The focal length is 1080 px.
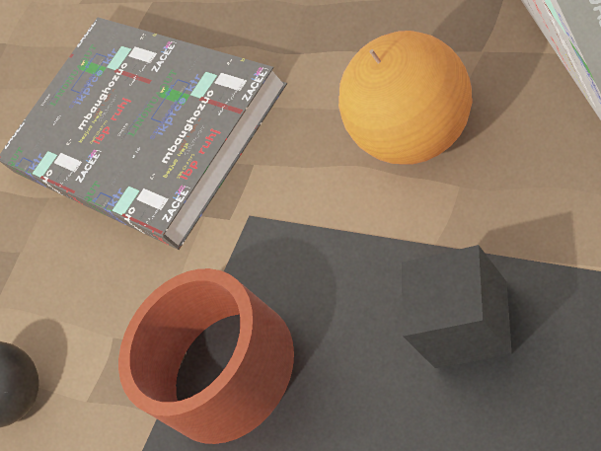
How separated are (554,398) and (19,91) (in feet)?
1.828

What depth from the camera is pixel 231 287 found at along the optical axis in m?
0.627

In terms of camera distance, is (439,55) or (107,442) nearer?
(439,55)

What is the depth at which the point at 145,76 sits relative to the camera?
81.0 centimetres

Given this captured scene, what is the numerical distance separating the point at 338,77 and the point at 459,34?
0.291 ft

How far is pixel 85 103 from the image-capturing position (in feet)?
2.724

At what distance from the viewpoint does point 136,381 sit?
632 mm

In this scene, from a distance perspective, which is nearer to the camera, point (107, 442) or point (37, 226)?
point (107, 442)

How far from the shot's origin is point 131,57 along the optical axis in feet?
2.722

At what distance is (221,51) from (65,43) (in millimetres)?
175

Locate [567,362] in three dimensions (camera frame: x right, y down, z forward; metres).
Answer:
(0.138, 0.071, 0.554)

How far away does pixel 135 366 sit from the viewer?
2.106ft

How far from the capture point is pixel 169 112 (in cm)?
77.7

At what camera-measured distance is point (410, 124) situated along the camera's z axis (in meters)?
0.615

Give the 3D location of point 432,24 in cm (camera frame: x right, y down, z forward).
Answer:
(8.9, -13.5, 72.1)

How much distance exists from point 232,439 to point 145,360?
0.072 m
